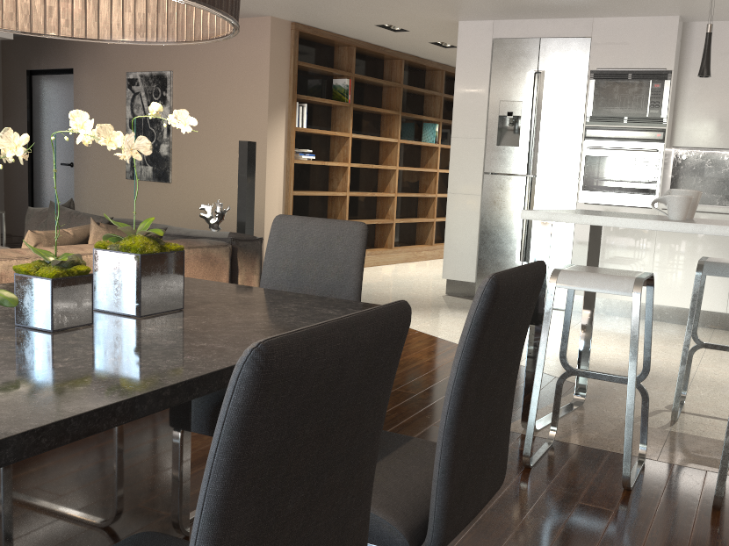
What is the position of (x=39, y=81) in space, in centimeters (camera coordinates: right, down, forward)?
(-399, -237, 989)

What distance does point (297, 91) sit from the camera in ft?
26.7

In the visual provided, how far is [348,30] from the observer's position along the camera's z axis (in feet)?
25.8

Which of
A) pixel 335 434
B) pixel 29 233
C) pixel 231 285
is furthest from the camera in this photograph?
pixel 29 233

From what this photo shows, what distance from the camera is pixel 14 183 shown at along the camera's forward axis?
1035cm

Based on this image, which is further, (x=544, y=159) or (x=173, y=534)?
(x=544, y=159)

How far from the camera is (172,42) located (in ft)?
6.37

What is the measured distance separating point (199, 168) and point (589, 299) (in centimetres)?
529

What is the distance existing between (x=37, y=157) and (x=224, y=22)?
9.31 meters

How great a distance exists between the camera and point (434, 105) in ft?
32.6

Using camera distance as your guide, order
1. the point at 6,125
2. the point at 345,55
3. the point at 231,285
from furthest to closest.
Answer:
1. the point at 6,125
2. the point at 345,55
3. the point at 231,285

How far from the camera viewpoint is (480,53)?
6.89 m

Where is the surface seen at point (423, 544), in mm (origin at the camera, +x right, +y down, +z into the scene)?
(113, 521, 1467)

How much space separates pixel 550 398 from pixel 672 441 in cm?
75

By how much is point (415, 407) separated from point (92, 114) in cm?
688

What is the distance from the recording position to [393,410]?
12.1 feet

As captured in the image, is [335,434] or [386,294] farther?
[386,294]

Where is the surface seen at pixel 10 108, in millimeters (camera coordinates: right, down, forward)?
(-4502, -2102, 10250)

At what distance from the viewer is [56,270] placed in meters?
1.66

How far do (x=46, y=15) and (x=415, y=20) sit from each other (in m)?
5.78

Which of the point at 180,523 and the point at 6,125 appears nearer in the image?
the point at 180,523

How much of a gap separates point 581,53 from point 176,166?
4343 millimetres

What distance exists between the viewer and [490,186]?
6972mm
